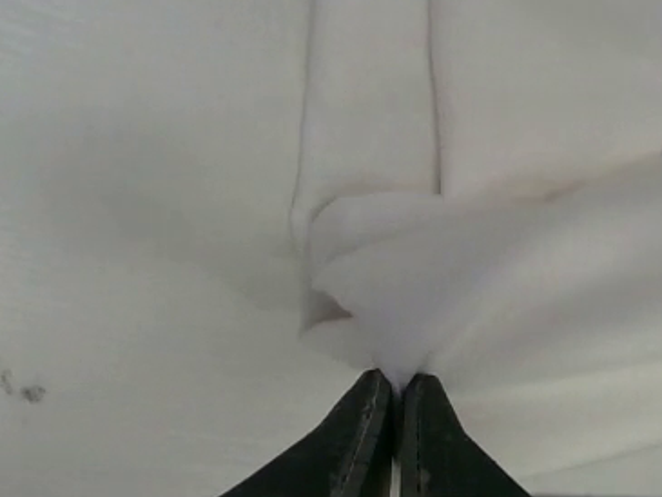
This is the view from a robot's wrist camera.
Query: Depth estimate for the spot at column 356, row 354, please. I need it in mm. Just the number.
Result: 297
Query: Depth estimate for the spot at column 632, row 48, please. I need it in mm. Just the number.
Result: 276
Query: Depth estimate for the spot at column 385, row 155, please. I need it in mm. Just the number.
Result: 269
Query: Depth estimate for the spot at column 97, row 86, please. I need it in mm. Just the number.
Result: 240
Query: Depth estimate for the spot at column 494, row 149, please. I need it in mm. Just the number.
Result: 274
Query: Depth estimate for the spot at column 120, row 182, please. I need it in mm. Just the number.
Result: 252
